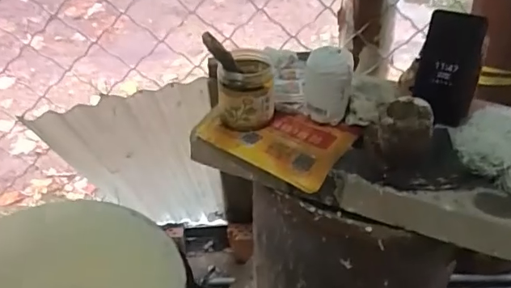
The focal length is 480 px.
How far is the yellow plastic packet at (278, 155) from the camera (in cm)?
73.0
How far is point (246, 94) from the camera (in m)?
0.692
